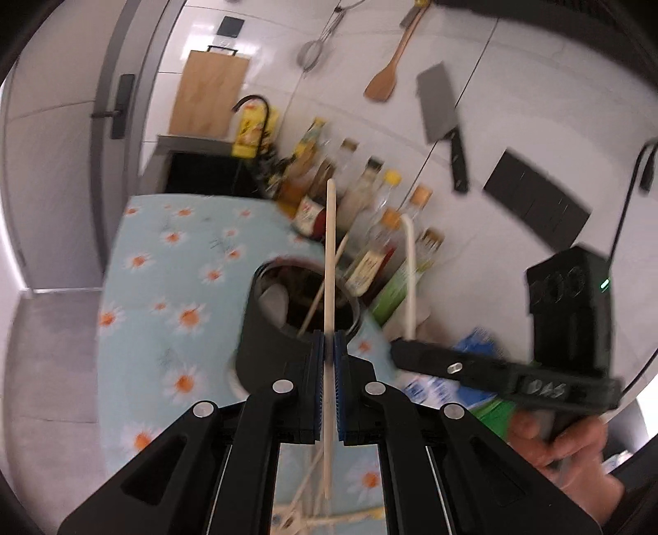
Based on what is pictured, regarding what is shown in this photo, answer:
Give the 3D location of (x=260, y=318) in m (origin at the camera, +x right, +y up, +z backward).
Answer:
(-0.055, -0.034, -0.193)

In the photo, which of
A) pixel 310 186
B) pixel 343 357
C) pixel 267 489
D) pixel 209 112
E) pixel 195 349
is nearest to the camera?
pixel 267 489

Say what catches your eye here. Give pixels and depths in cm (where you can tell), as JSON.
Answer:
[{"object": "tabletop", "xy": [140, 313], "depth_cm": 29.2}, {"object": "slim pale wooden chopstick", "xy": [330, 264]}]

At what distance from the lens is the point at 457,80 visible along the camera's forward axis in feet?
1.115

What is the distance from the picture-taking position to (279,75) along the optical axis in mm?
800

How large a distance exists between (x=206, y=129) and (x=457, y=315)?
1.070 metres

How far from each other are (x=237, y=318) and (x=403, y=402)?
340 mm

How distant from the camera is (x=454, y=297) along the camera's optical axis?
408 mm

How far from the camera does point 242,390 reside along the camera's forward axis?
27.5 centimetres

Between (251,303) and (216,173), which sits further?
(216,173)

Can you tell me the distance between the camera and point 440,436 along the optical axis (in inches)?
2.36

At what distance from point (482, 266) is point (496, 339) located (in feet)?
0.400

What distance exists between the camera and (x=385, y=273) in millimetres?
481

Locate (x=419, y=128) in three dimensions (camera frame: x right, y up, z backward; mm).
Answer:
(183, 301, -438)

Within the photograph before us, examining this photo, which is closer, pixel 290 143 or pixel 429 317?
pixel 429 317

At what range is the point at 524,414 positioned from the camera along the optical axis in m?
0.122

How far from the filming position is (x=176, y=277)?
368 millimetres
